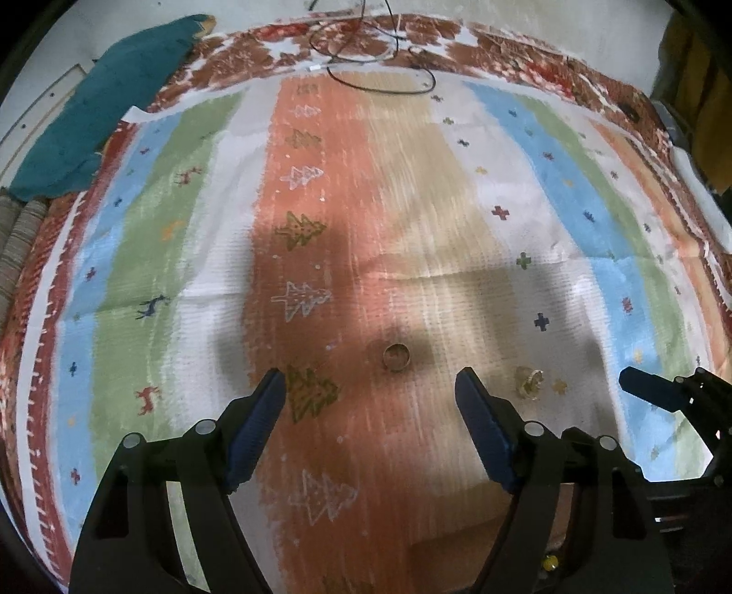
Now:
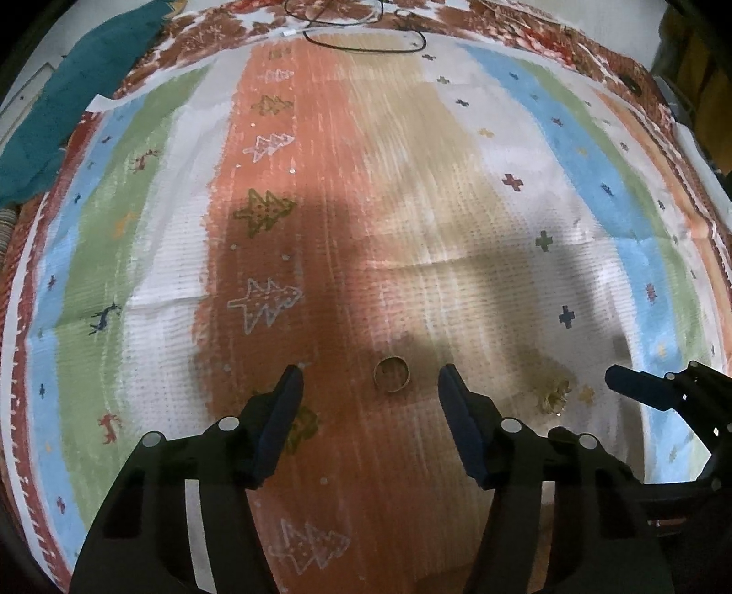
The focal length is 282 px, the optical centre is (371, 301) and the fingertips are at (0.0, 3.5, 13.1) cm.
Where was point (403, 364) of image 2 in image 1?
[405, 350]
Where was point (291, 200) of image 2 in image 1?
[322, 223]
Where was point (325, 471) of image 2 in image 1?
[342, 431]
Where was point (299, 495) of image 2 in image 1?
[318, 451]
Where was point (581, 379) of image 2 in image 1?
[553, 373]
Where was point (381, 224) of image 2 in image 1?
[392, 245]
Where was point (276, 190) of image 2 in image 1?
[309, 214]
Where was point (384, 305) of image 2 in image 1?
[392, 306]
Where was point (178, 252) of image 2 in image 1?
[228, 257]
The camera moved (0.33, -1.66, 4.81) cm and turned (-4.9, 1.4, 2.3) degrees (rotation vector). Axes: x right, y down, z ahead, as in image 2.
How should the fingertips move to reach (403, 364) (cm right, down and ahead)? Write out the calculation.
In image 1: (405, 350)
Lens distortion: small
Corrected for the turn = (405, 350) rotated by (4.9, -1.4, -2.3) degrees = (399, 324)
Disparity in y = 324 − 364 = -40 px
Pixels from centre = 324 − 301 = 23 px
Depth = (focal length × move down − pixels from centre × move ahead) ÷ disparity = (282 × (-1.66) − 23 × 4.81) ÷ (-40) = (-468.12 − 110.63) ÷ (-40) = -578.75 ÷ (-40) = 14.5 cm
Right of the camera = (x − centre x) × depth ÷ focal length = (403 − 371) × 14.5 ÷ 282 = 1.6 cm
Down from the camera = (y − centre y) × depth ÷ focal length = (364 − 301) × 14.5 ÷ 282 = 3.2 cm
From the fingertips = (right, down, depth) − fingertips = (1.6, 3.2, 14.5) − (0.0, 3.5, 13.1) = (1.6, -0.3, 1.4) cm
Between the fingers? maybe
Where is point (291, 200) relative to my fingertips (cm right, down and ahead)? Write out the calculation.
In image 1: (322, 223)
Lens distortion: too large to triangulate
Depth by eye ≈ 17.1 cm
Right of the camera ≈ -5.2 cm
Down from the camera ≈ -6.6 cm
From the fingertips = (right, down, depth) − fingertips = (-5.2, -6.6, 17.1) − (0.0, 3.5, 13.1) = (-5.2, -10.1, 4.0) cm
Between the fingers? no
